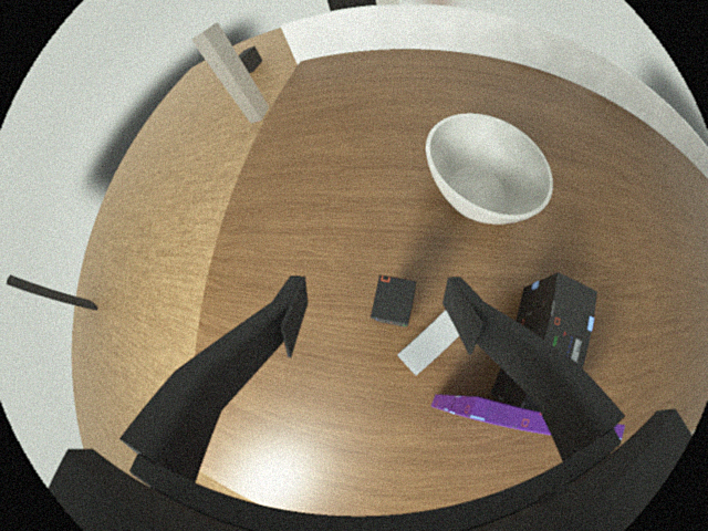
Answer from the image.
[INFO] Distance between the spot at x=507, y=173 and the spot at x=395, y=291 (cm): 19.0 centimetres
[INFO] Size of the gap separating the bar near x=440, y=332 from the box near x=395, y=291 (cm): 1.3 centimetres
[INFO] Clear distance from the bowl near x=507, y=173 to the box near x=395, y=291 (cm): 7.2 centimetres
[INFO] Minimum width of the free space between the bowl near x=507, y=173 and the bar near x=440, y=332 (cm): 6.6 centimetres
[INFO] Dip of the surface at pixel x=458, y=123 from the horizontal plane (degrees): 75°
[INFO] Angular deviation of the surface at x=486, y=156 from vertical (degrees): 30°
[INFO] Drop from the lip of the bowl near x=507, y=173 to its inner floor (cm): 5.6 centimetres
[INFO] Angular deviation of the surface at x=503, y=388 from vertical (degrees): 0°
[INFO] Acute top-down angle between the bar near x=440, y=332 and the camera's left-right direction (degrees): 40°
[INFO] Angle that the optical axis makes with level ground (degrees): 71°
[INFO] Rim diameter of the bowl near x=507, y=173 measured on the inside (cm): 11.5 centimetres
